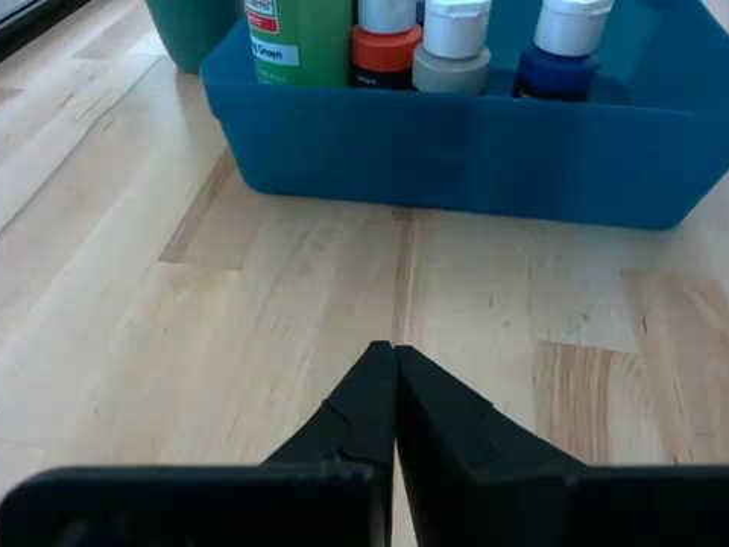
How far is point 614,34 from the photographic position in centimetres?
34.8

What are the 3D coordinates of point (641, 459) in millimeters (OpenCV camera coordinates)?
(97, 65, 174)

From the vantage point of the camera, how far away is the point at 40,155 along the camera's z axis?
30.0 cm

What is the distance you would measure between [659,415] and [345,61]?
0.664 feet

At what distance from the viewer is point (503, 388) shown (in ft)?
0.633

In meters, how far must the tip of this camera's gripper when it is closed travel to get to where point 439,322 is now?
0.108

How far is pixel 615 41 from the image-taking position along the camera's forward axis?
350 mm

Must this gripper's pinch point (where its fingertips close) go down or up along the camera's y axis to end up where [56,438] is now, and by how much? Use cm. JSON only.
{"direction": "down", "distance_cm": 4.2}

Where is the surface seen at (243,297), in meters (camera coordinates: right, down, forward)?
(-0.055, 0.011, 0.223)

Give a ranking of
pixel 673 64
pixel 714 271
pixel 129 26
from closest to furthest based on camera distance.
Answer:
pixel 714 271, pixel 673 64, pixel 129 26

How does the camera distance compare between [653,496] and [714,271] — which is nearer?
[653,496]

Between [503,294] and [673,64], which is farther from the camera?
[673,64]

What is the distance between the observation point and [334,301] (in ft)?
0.729

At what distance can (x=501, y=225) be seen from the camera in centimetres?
25.6

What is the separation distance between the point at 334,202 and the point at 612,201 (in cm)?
13.9

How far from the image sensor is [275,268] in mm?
236

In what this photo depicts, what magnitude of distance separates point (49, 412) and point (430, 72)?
20.8cm

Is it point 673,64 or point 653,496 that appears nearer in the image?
point 653,496

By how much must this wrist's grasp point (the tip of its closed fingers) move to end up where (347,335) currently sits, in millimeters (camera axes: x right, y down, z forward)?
(-14, 6, 100)

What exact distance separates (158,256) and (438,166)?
0.144 meters

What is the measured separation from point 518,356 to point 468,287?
0.040 metres

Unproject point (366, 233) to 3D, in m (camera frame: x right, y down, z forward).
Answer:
(0.001, -0.021, 0.253)

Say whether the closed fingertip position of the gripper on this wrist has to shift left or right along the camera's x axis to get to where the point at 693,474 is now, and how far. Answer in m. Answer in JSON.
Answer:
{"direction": "right", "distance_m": 0.017}

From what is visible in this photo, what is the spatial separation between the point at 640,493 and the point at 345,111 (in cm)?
20.6

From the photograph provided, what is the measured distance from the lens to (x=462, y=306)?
220mm

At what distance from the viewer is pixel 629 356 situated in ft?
0.666

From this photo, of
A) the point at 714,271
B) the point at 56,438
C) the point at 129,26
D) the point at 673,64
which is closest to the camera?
the point at 56,438
